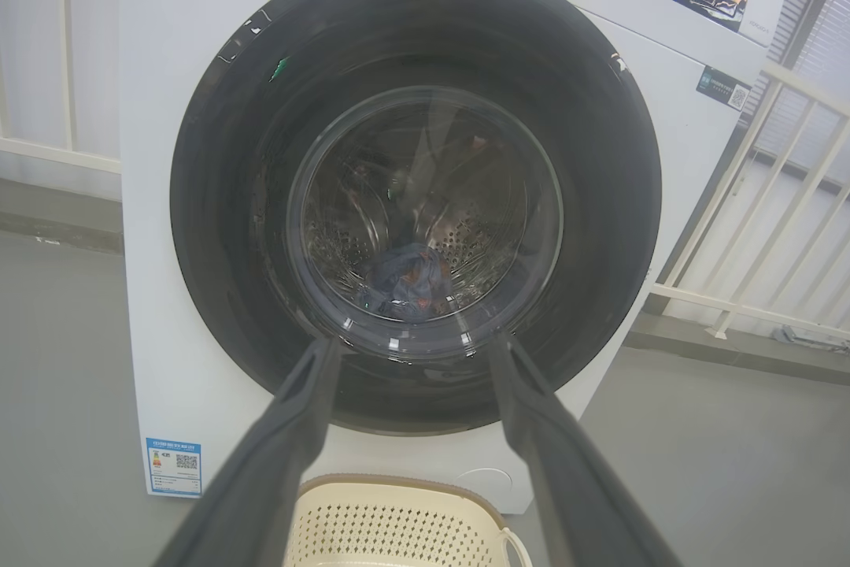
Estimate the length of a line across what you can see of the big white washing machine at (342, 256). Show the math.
Real size ≈ 57.6 cm
Edges: (126, 256), (667, 256)
Size in pixels = 667 − 126 = 541 px
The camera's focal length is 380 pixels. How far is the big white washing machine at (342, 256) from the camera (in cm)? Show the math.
Distance from the camera = focal length × real size ÷ size in pixels = 380 × 57.6 ÷ 541 = 40.5 cm
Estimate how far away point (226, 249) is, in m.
0.349
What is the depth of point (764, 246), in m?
1.223
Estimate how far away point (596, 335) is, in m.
0.426
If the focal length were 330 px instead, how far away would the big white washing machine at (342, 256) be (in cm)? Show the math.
Distance from the camera = focal length × real size ÷ size in pixels = 330 × 57.6 ÷ 541 = 35.1 cm
